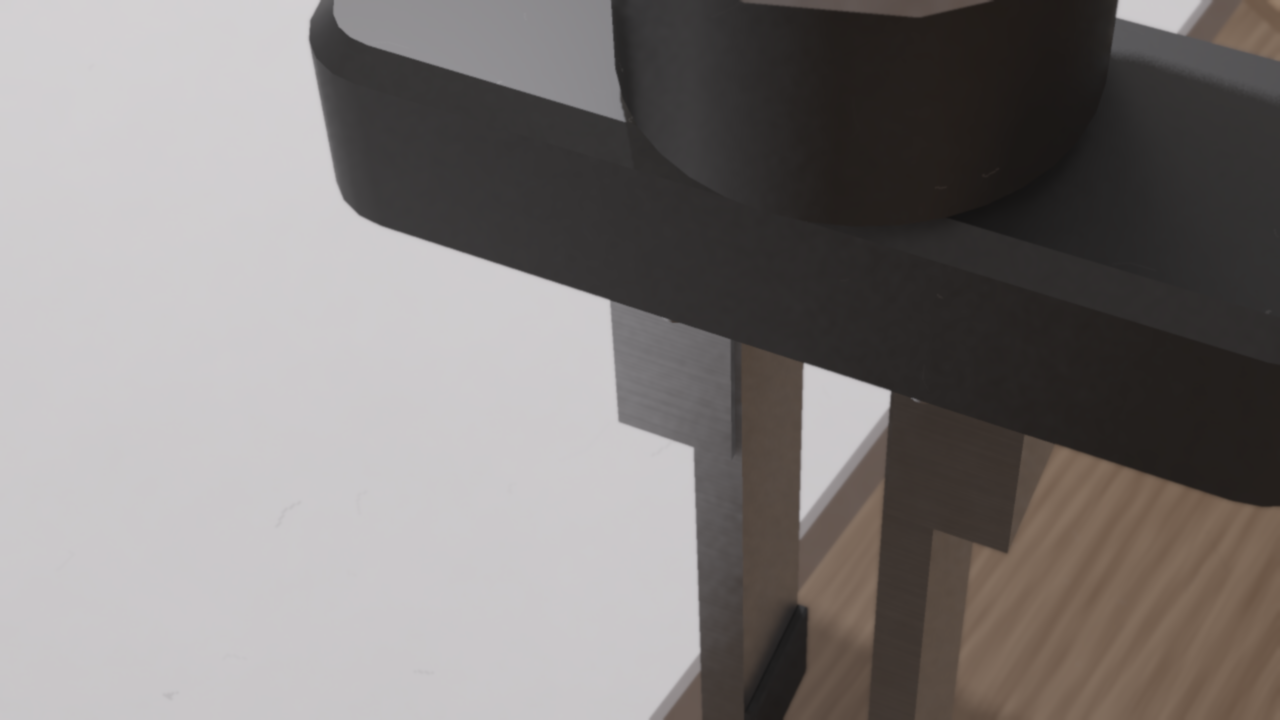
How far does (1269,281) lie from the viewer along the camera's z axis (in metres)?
0.263

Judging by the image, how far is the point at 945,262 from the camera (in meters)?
0.272

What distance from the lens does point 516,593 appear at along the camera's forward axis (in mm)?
539

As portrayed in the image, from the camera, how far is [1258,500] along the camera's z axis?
0.915 ft

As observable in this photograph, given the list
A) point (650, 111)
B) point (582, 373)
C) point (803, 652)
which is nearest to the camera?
point (650, 111)

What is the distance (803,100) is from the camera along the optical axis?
0.831 feet

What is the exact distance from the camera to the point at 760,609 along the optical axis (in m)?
0.378

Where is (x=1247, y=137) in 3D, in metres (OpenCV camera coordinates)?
(0.070, -0.026, 0.278)

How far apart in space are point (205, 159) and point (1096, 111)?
38.5cm

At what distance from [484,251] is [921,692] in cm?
10.8

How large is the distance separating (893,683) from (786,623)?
0.127ft

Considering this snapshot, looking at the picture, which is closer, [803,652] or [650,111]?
[650,111]

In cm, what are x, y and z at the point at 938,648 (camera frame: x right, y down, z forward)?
(4.6, 4.4, 36.9)

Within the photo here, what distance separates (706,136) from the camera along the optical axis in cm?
26.5

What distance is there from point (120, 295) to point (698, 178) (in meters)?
0.347

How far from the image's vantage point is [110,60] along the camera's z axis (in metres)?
0.647

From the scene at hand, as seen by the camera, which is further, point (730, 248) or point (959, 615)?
point (959, 615)

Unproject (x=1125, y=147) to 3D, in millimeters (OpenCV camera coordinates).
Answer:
(56, -25, 277)

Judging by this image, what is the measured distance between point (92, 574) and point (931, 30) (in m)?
0.339

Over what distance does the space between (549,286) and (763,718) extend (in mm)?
223

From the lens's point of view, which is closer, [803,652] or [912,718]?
[912,718]

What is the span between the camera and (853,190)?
0.861ft

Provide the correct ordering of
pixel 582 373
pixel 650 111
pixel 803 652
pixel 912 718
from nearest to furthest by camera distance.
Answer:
pixel 650 111 → pixel 912 718 → pixel 803 652 → pixel 582 373
